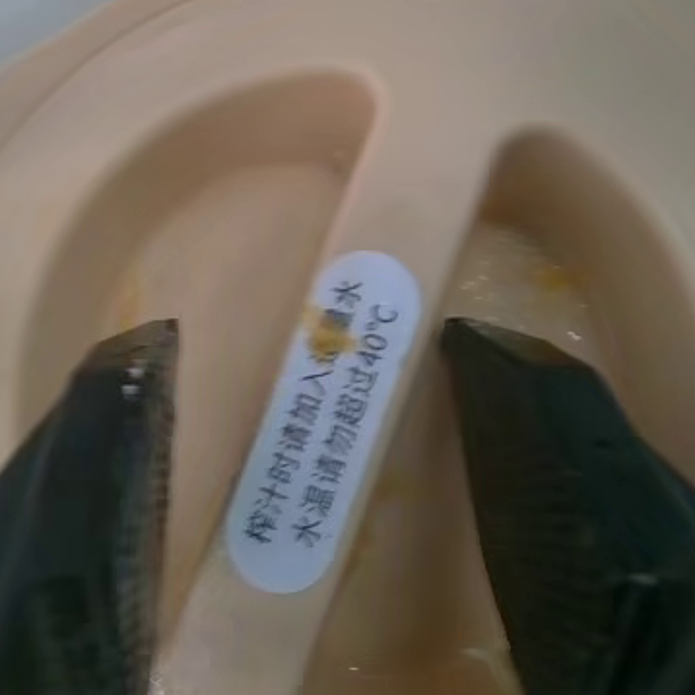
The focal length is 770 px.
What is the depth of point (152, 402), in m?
0.090
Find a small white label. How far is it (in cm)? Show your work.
Location: (321, 428)
Edges: (261, 587), (382, 255)
Span in the image = √((382 − 261)² + (587 − 255)²) = 353 px
Real span ≈ 3.9 cm
Depth = focal length × real span / span in the image = 770 × 3.9 / 353 = 8.5 cm
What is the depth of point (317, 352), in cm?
8.5
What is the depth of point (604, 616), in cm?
6.6
